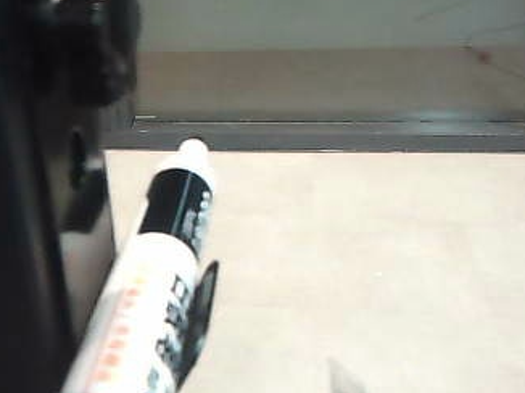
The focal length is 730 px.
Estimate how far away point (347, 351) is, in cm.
122.7
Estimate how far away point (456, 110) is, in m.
1.787
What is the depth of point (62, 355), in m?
0.102
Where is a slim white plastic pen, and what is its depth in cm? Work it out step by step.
Location: (132, 371)
Endpoints: (91, 321), (194, 364)
Size in pixels = sqrt((194 - 91)**2 + (364 - 321)**2) = 112 px
Actual size ~ 1.6 cm
Depth = focal length * actual size / size in pixels = 730 * 1.6 / 112 = 10.4 cm
